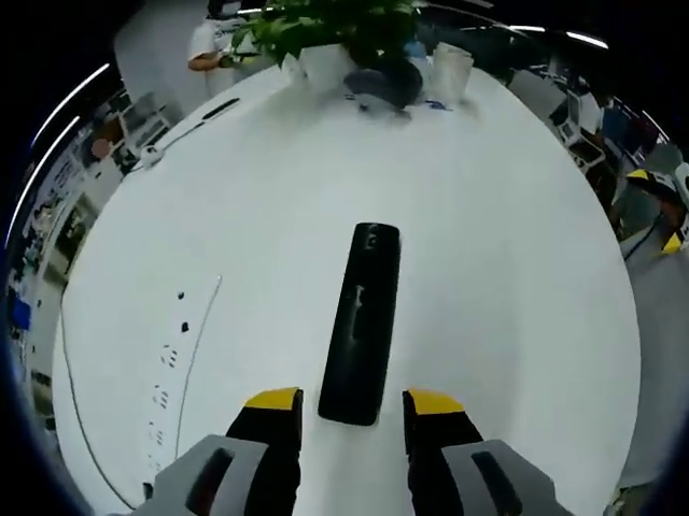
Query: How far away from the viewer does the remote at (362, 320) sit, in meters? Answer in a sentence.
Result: Seen from the camera, the remote at (362, 320) lies at a depth of 0.160 m.
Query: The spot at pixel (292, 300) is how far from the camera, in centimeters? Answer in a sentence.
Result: Relative to the camera, the spot at pixel (292, 300) sits at a depth of 18.0 cm.
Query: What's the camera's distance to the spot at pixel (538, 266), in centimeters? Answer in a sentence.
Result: The estimated depth of the spot at pixel (538, 266) from the camera is 18.6 cm.
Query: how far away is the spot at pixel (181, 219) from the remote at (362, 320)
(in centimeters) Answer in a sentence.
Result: Measured point to point, the remote at (362, 320) and the spot at pixel (181, 219) are 27.1 cm apart.
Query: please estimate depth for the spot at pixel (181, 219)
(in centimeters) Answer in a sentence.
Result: The depth of the spot at pixel (181, 219) is 23.2 cm.
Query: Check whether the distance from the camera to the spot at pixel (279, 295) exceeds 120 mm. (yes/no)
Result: yes
